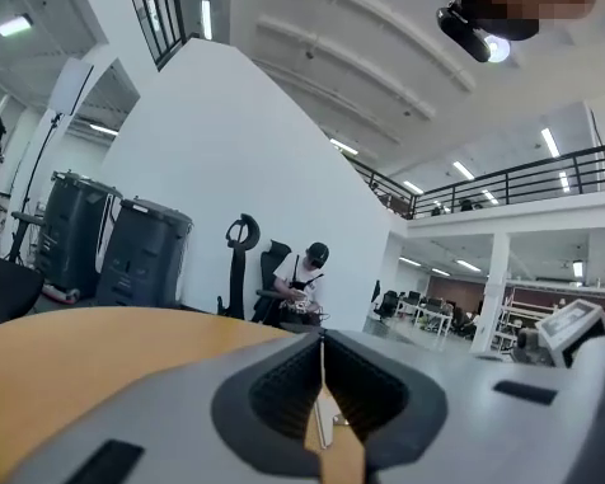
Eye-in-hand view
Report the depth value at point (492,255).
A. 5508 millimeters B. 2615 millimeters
B.
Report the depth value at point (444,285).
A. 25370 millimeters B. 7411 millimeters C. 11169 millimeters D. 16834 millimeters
B.
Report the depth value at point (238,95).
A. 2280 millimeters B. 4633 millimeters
A.
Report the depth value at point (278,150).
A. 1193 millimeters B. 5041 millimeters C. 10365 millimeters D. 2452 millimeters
D.
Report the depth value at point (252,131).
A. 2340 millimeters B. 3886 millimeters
A.
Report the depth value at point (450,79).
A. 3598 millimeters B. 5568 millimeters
A.
